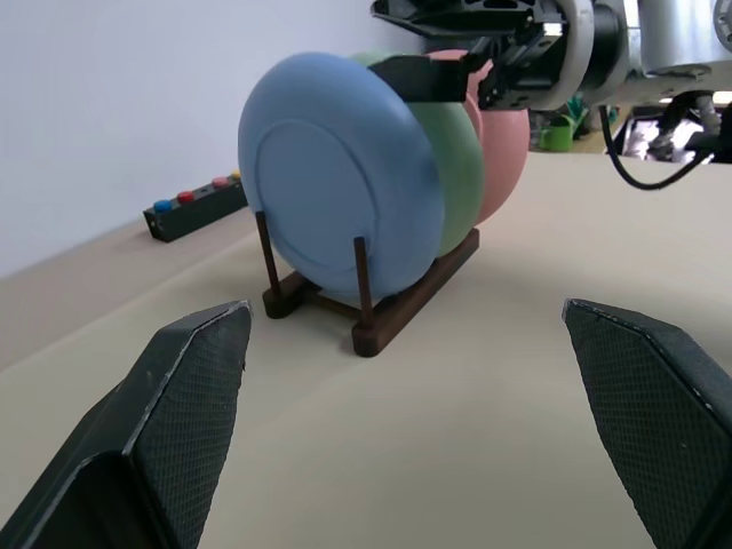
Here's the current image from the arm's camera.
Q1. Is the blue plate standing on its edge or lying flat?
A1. Standing on its edge

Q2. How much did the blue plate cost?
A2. Can't tell from the photo

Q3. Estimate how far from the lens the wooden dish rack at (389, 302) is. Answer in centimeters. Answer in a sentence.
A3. Seen from the camera, the wooden dish rack at (389, 302) lies at a depth of 37.7 cm.

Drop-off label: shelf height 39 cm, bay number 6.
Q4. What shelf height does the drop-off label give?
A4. The label gives a shelf height of 39 cm.

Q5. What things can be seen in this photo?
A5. Blue, green and pink dishes in a dark brown rack, a black box with colored buttons, a robot arm with a gripper, and black gripper fingers on a pale table.

